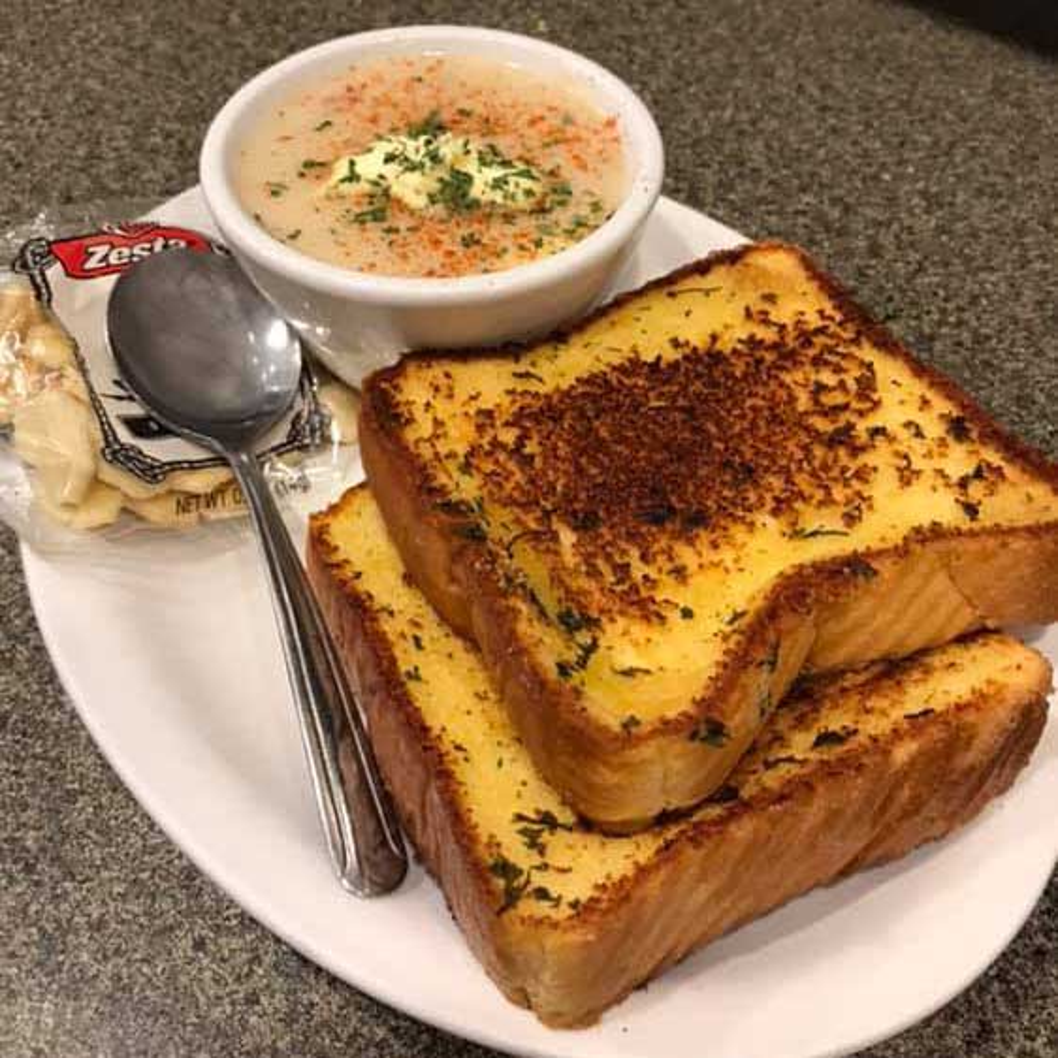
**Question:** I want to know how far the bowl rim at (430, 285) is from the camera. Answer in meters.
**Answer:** 0.405 meters

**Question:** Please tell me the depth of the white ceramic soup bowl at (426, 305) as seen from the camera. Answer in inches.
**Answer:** 16.0 inches

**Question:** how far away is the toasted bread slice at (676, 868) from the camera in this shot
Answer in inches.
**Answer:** 13.8 inches

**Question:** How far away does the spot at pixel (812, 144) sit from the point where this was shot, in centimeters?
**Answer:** 56.9 centimeters

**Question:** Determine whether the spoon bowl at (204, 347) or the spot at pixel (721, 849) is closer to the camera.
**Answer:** the spot at pixel (721, 849)

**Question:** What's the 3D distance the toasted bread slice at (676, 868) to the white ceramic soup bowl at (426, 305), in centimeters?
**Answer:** 12.9 centimeters

